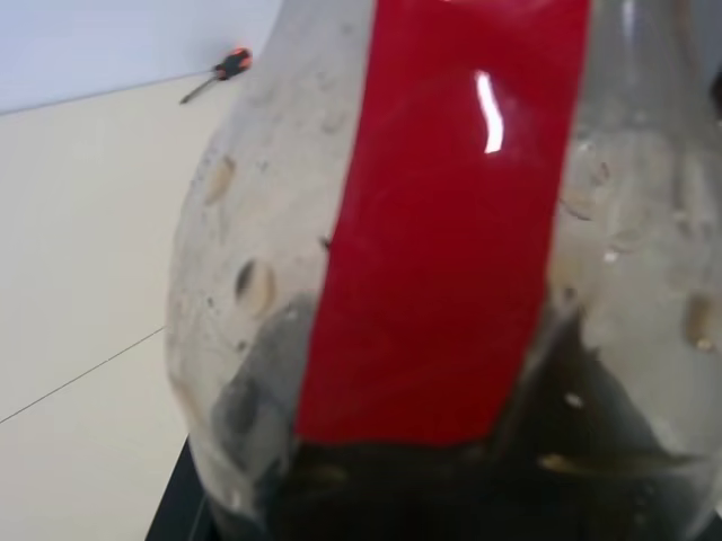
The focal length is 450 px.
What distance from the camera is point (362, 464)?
6.3 centimetres

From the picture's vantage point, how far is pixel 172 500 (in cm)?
7.6

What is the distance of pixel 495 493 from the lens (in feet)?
0.201

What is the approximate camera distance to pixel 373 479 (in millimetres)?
60

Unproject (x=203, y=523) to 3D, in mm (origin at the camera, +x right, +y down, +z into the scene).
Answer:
(-23, 37, 64)

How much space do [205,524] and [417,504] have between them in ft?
0.104

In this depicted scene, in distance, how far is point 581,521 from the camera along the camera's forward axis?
0.065 m

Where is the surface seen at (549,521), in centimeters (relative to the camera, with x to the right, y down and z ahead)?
(2.7, 3.5, 6.2)

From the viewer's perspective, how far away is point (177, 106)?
52.7cm

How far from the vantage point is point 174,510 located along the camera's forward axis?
0.073 meters

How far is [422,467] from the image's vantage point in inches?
2.49

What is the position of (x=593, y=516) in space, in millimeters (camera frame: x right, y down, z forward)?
(35, 37, 66)

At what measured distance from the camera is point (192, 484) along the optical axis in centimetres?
6.7
